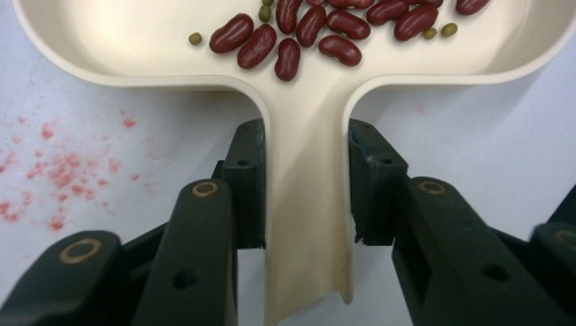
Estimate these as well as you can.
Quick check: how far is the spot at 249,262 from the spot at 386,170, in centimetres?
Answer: about 7.3 centimetres
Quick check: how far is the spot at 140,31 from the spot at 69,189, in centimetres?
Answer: about 6.8 centimetres
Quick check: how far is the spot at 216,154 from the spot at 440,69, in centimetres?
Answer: about 8.6 centimetres
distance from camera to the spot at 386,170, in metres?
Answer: about 0.068 metres
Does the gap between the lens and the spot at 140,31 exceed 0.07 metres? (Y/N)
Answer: Y
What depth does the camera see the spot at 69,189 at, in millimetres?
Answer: about 116 millimetres
